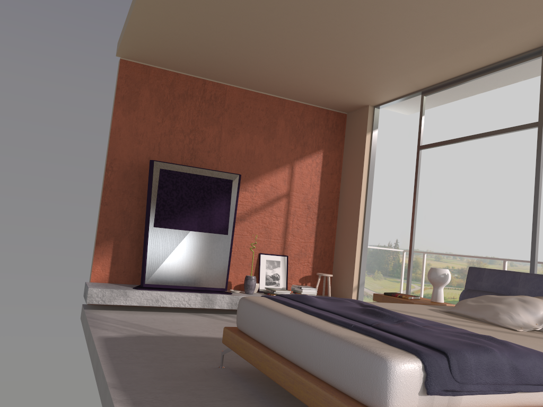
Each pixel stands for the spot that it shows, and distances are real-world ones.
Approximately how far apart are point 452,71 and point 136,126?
3.94 metres

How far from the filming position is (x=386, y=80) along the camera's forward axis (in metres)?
5.92

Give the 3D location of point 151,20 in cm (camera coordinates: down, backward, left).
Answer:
(-191, -491, 125)

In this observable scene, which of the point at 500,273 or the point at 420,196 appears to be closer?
the point at 500,273

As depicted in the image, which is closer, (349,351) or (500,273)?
(349,351)

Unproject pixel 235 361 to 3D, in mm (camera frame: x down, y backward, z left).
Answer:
(1286, -3834, 296)

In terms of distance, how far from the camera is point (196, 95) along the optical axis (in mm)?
6469

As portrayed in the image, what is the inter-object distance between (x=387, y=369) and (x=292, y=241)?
5.03 m

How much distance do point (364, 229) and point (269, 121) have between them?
210 centimetres

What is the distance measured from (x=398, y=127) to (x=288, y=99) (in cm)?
1772

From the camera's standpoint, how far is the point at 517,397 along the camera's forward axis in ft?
7.41

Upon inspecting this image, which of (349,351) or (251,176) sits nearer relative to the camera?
(349,351)

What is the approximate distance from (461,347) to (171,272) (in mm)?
4159

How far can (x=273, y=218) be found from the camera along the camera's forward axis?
6895mm

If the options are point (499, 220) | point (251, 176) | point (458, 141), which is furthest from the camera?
point (499, 220)

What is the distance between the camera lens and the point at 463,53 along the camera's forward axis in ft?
16.1

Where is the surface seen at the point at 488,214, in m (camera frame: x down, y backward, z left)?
(0.53, -22.06, -10.16)

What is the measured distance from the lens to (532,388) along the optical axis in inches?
88.8

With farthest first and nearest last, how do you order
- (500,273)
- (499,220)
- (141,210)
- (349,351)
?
(499,220) > (141,210) > (500,273) > (349,351)

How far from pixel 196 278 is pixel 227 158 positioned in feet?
5.78

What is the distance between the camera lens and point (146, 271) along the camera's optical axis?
5644 millimetres

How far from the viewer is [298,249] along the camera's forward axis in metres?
7.05

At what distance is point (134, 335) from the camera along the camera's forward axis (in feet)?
14.4
